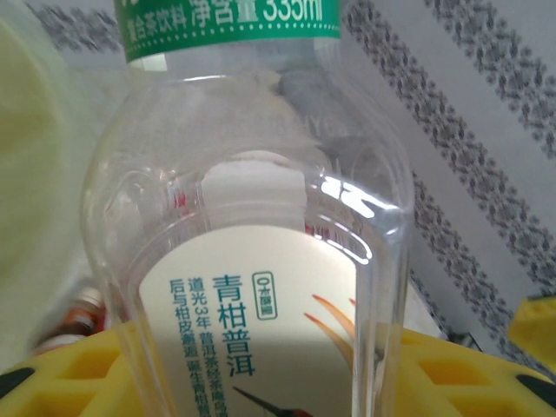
- range to the surface at (400,133): 70.5 centimeters
- the surface at (475,102) observed depth: 59.3 centimeters
- foreground pick, the surface at (454,349) vs the surface at (91,307): the surface at (454,349)
- distance the surface at (56,217) to the surface at (475,102): 67.9 centimeters
- distance from the surface at (454,349) to the surface at (400,133): 69.6 centimeters
- the surface at (13,307) z distance from camera: 35.8 centimeters
